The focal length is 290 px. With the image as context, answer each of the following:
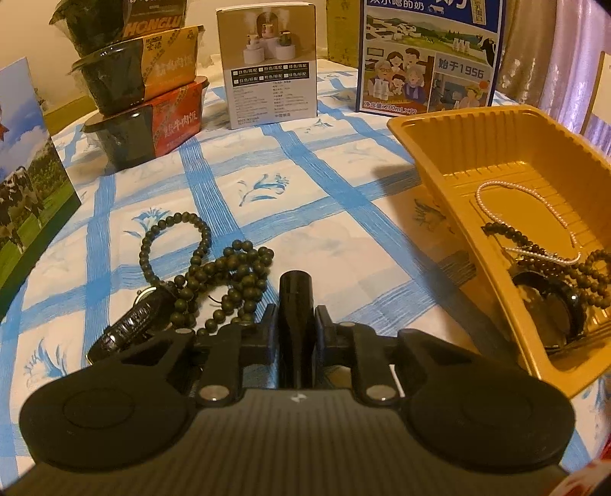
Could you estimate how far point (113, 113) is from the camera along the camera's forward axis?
0.276 metres

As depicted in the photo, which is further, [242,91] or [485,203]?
[242,91]

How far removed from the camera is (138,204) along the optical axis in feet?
0.851

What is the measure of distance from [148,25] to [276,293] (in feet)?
1.111

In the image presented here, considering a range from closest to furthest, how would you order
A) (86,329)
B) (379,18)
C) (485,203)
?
(86,329)
(485,203)
(379,18)

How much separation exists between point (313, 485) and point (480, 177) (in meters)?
0.316

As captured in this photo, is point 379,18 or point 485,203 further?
point 379,18

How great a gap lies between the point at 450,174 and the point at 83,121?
75.9 centimetres

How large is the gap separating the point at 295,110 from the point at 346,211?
229mm

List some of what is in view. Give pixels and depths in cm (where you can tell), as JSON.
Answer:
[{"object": "picture card", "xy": [26, 183]}, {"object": "black bangle", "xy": [562, 305]}, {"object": "pearl string", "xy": [534, 198]}, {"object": "blue milk carton", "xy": [431, 57], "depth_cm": 32.7}, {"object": "black cylinder", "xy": [296, 301]}, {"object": "small white box", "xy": [271, 64], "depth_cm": 33.4}]

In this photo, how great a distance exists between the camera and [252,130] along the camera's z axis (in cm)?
36.9

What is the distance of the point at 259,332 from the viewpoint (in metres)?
0.099

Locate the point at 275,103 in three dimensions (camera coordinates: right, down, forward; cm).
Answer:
(-3.2, -20.0, 37.4)

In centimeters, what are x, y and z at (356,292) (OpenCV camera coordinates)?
(3.9, 3.3, 18.2)

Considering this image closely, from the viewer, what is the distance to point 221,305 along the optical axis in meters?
0.171

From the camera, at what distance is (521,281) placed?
154 millimetres

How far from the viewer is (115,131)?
275mm

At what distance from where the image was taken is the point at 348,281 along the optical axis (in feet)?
0.617
